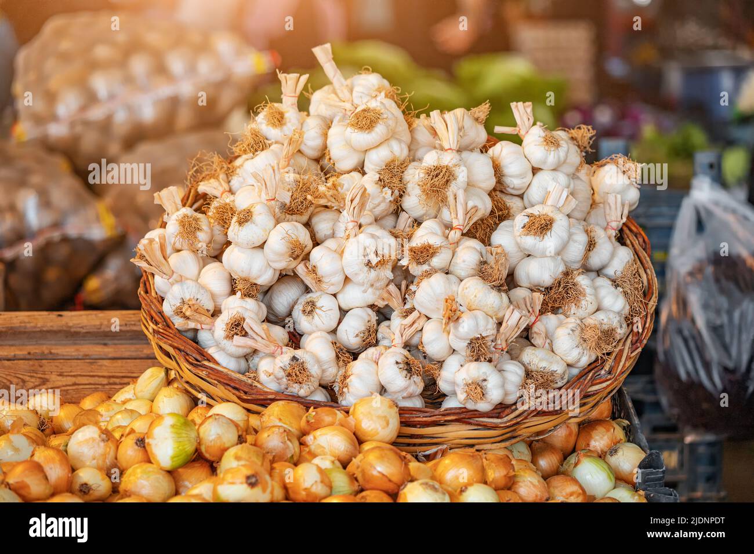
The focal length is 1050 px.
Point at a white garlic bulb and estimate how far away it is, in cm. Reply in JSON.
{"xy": [538, 271], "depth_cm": 107.0}
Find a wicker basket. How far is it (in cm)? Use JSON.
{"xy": [414, 420], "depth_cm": 100.9}
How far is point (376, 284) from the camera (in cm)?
106.9
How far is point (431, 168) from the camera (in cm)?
107.4
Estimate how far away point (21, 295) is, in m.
1.540
